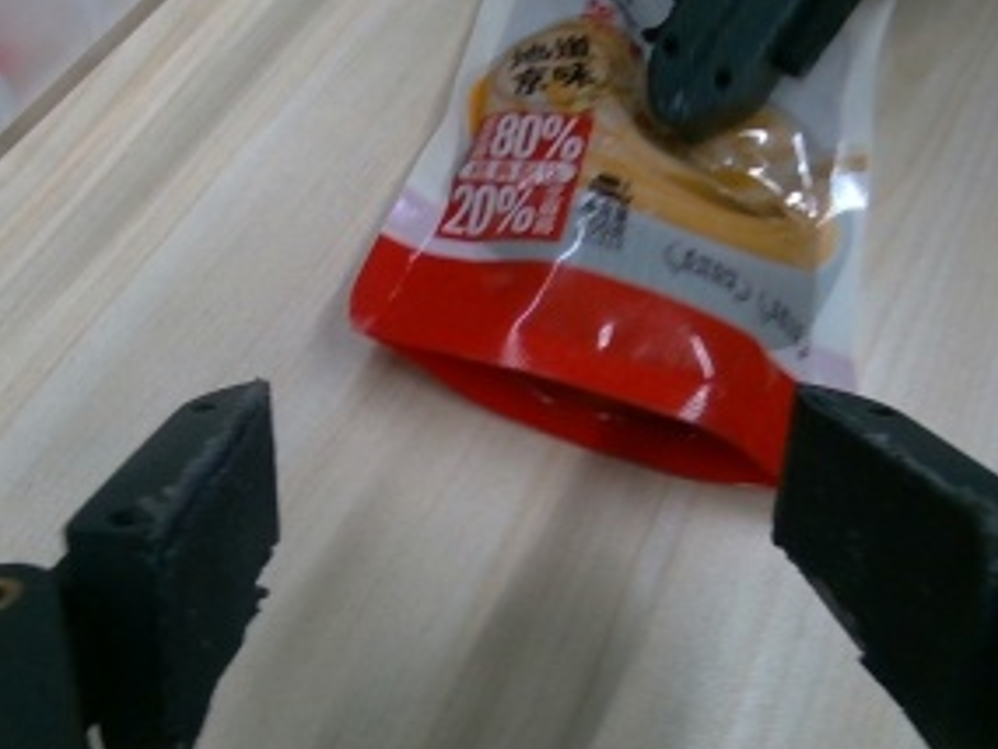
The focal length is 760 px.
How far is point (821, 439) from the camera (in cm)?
8.7
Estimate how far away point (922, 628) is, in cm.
7.3
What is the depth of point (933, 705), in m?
0.071
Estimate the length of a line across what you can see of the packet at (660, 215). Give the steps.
Real span ≈ 9.7 cm
Endpoints: (404, 190), (861, 236)
Apparent span = √((861 − 404)² + (236 − 190)²) = 459 px
